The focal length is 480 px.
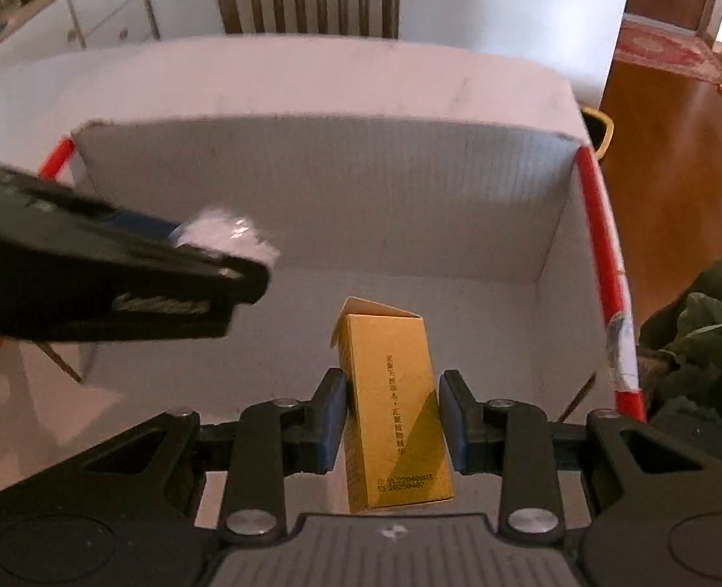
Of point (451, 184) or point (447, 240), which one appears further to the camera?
point (447, 240)

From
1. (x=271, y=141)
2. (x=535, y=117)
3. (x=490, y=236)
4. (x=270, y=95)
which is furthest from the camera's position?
(x=270, y=95)

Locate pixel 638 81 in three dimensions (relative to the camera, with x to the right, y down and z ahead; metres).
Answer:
(1.238, -0.940, 1.741)

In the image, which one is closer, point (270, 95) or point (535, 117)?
point (535, 117)

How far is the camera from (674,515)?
0.165ft

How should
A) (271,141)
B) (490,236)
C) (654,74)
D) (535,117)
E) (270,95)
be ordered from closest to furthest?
(271,141) < (490,236) < (535,117) < (270,95) < (654,74)

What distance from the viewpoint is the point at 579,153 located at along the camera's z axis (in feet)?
0.638

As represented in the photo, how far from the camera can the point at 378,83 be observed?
0.422 metres

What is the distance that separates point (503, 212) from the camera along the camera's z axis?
23.7 cm

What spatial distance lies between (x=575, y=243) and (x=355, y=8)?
3.345 ft

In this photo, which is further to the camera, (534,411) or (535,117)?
(535,117)

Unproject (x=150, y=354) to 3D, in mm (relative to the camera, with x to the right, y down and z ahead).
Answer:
(-127, 38, 270)

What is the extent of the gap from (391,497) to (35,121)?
0.588 m

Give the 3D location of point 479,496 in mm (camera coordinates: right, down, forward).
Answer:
(56, 99, 213)

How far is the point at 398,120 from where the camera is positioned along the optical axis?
20.7 cm

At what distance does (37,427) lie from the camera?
0.793 ft

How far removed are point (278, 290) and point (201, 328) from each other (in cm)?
16.6

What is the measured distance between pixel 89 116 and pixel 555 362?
0.509 metres

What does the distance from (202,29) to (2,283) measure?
1396mm

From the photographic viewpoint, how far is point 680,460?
0.213 feet

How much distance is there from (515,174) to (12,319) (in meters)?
0.209

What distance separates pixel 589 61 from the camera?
105.7 centimetres

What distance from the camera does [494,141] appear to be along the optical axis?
8.06 inches
